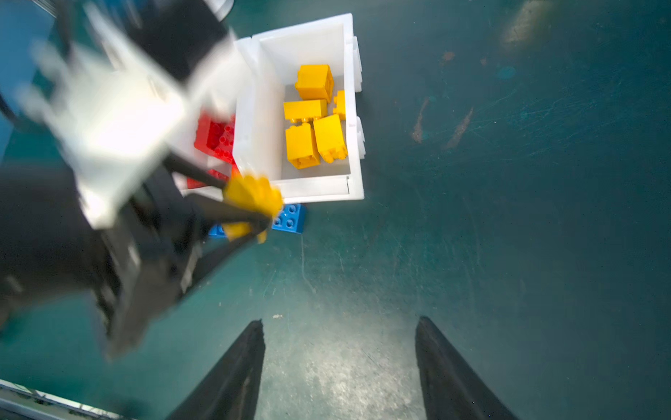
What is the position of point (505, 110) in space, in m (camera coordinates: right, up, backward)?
(0.194, 0.107, -0.274)

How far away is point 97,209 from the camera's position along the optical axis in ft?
0.324

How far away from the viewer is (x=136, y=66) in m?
0.096

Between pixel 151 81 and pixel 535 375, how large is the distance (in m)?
0.343

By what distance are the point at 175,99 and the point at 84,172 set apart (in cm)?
4.5

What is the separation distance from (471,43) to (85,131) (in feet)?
1.244

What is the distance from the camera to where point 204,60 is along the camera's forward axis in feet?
0.324

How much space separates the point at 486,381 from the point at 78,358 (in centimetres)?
49.8

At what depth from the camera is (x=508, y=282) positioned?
24.5 centimetres

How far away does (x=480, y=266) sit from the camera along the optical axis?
0.829 feet

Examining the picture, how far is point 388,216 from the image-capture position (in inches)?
11.09

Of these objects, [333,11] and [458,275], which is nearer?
[458,275]

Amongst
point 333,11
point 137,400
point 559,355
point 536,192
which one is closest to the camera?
point 559,355

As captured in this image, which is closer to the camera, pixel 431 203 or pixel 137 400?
pixel 431 203

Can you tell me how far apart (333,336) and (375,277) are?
76 mm

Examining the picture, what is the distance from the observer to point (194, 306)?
0.314 m

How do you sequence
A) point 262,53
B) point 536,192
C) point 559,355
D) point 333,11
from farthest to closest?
1. point 333,11
2. point 262,53
3. point 536,192
4. point 559,355

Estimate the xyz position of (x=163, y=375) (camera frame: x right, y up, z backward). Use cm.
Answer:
(-20.9, -18.7, -30.7)

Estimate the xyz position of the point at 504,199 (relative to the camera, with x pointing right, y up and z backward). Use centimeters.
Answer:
(17.9, 1.1, -25.8)

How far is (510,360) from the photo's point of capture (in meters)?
0.234

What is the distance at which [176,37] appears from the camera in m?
0.094

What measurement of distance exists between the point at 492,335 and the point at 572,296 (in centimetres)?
7.9
